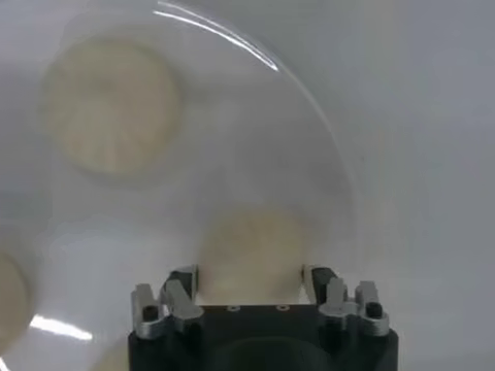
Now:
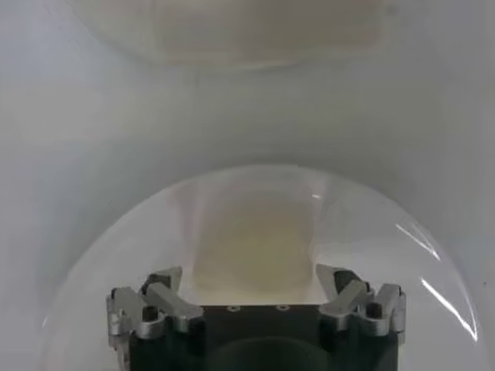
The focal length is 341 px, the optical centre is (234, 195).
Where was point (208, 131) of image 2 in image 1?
out of view
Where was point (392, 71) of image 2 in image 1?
out of view
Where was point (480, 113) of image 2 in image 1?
out of view
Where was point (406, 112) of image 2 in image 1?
out of view
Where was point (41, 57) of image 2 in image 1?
out of view
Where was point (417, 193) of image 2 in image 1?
[295, 59]
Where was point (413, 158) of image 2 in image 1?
[290, 24]
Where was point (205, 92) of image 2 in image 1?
out of view
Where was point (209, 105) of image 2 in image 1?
out of view
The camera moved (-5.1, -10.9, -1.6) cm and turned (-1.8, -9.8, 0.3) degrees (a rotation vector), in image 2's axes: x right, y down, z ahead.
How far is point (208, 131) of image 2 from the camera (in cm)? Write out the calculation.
Match in image 1: out of view, so can't triangulate
Estimated depth ≈ 24.5 cm
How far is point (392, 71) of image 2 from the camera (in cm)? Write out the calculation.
Match in image 1: out of view, so can't triangulate
Estimated depth ≈ 25.4 cm
